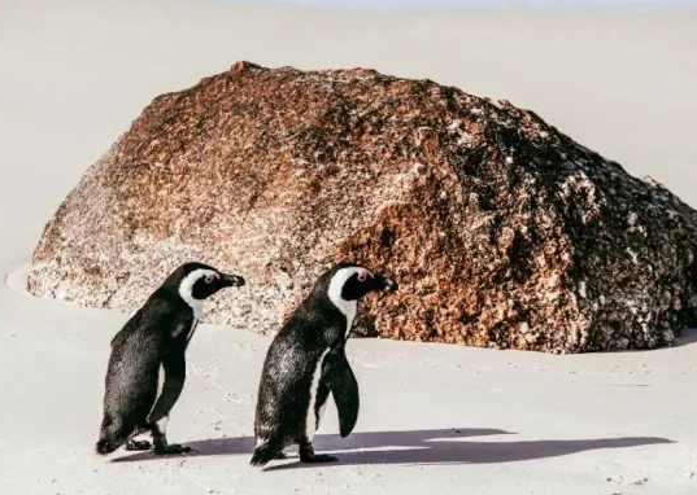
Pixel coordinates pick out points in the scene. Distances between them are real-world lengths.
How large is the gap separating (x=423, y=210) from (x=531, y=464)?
5.00 metres

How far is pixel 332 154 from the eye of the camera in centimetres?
1705

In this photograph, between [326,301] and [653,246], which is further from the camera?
[653,246]

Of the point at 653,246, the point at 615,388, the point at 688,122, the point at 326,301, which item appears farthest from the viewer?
the point at 688,122

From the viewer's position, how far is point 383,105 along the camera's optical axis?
1764cm

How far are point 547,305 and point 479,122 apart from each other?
5.79ft

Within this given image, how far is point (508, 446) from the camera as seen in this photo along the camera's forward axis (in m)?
12.1

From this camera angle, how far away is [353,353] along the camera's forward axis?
610 inches

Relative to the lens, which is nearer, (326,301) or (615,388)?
(326,301)

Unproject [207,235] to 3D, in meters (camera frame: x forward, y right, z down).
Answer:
(16.98, -0.92, -0.08)

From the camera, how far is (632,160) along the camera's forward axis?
35871 mm

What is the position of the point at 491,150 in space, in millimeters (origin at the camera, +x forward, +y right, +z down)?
(17123, 936, -634)

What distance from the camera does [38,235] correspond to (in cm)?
2389

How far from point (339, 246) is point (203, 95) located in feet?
9.89

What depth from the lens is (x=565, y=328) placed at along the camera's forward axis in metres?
16.2

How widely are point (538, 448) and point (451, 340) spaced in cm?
412

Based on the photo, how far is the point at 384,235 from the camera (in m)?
16.3

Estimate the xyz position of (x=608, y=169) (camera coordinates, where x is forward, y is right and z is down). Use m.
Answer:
(18.39, 1.83, -0.55)

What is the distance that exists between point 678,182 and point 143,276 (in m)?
16.4

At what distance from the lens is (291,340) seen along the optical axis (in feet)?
38.2

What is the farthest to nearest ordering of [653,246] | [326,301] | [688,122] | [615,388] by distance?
[688,122]
[653,246]
[615,388]
[326,301]

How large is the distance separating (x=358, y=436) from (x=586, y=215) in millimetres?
4796
